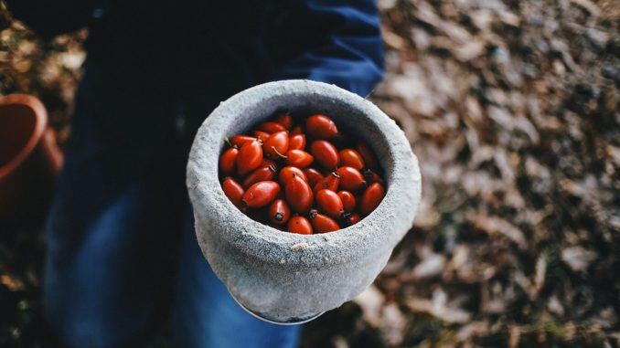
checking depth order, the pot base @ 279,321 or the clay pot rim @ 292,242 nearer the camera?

That's the clay pot rim.

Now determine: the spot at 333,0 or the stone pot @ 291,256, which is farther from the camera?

That's the spot at 333,0.

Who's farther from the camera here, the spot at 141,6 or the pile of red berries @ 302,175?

The spot at 141,6 is more distant.

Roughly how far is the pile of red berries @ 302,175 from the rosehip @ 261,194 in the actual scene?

About 2.5 centimetres, straight-line.

